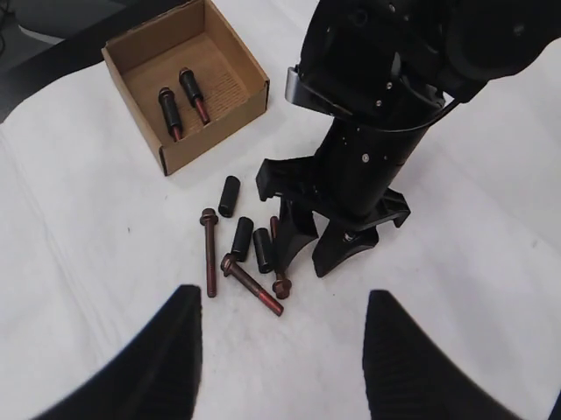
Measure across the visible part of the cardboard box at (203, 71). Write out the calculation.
True span ≈ 14.4 cm
Edge pixels: (131, 112), (247, 48)
Span in the image = √((247 - 131)² + (112 - 48)²) = 132 px
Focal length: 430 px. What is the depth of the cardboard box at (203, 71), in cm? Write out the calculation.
Distance from the camera = focal length · true span / span in the image = 430 · 14.4 / 132 = 46.9 cm
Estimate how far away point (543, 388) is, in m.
0.338
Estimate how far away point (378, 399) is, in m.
0.105
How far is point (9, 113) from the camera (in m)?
0.465
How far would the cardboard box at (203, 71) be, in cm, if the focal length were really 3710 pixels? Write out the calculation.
Distance from the camera = focal length · true span / span in the image = 3710 · 14.4 / 132 = 404.7 cm
